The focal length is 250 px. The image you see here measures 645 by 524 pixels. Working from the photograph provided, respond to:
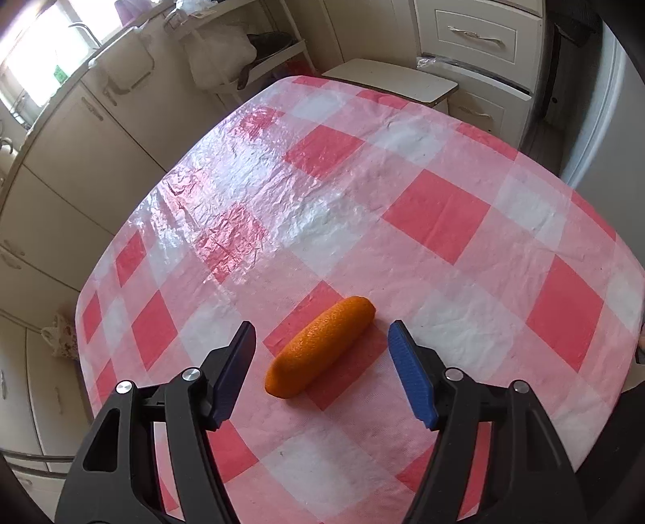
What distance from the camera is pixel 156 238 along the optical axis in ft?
0.736

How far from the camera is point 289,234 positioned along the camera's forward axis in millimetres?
173

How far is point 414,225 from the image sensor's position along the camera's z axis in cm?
14.8

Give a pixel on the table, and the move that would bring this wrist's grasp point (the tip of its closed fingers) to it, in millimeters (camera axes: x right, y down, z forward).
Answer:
[443,210], offset (80, -68, 15)

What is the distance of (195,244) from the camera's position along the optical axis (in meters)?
0.199

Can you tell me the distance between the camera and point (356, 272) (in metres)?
0.146

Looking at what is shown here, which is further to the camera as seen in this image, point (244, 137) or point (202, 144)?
point (202, 144)

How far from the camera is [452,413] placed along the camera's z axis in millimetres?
54

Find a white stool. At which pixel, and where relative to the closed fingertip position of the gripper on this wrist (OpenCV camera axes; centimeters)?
(391, 82), offset (18.0, -49.2, 36.4)

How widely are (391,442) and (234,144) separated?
0.984ft

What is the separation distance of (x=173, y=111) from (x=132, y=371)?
93.6 centimetres

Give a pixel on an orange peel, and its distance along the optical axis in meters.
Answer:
(320, 346), 0.118 meters

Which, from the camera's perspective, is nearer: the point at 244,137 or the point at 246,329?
the point at 246,329

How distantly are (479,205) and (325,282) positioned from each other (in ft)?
0.376

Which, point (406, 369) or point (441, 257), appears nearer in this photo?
point (406, 369)

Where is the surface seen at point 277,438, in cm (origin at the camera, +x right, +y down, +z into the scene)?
(-2.5, 10.3, 11.7)

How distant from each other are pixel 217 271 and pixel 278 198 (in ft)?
0.242

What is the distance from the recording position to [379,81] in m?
0.506

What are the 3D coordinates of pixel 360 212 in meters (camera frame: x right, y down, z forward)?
(0.027, -0.033, 0.163)

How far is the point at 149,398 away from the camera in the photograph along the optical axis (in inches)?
2.50
